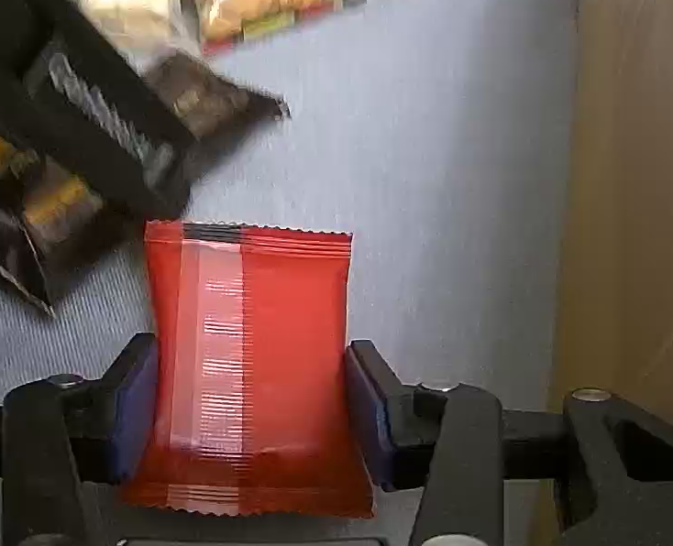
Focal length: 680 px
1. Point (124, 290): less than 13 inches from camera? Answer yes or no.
Yes.
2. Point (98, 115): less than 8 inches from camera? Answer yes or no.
Yes.
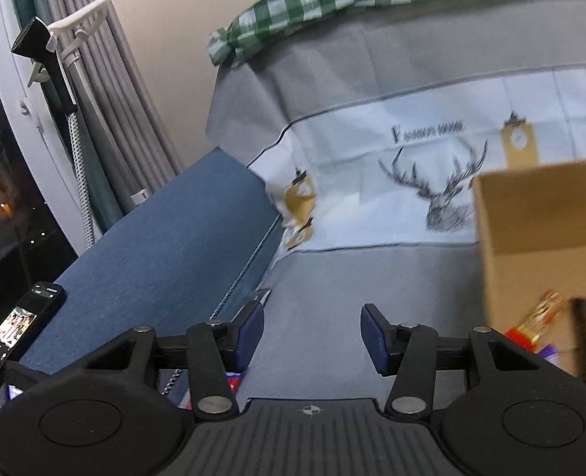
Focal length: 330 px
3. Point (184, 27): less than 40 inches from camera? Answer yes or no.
Yes.
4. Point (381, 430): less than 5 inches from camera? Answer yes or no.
Yes.
